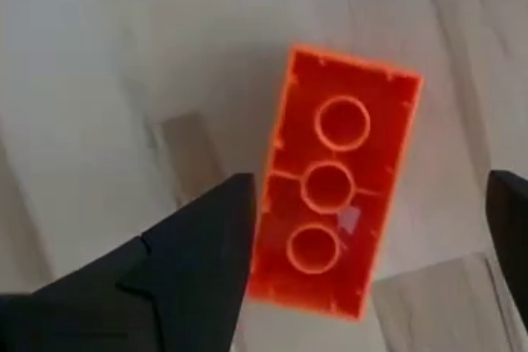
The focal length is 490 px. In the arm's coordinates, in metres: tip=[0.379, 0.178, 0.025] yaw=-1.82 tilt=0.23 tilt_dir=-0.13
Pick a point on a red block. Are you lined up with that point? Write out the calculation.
Red block: pixel (331, 198)
Where the gripper would land: (374, 180)
Offset right in the picture ≈ -0.010 m
Offset up in the picture ≈ -0.005 m
Picture right, in the arm's axes = (cos(yaw), sin(yaw)) = (cos(-1.82), sin(-1.82)) = (-0.247, -0.969)
Picture up, in the arm's axes = (-sin(yaw), cos(yaw)) = (0.969, -0.247)
Move = offset right · picture right + offset up · picture up = -0.010 · (-0.247, -0.969) + (-0.005) · (0.969, -0.247) = (-0.002, 0.011) m
Goal = tip + move = (0.379, 0.178) + (-0.002, 0.011) = (0.377, 0.189) m
Length of the move = √((-0.002)² + 0.011²) = 0.011 m
Lined up (within 0.02 m)? 0.011 < 0.02, so yes
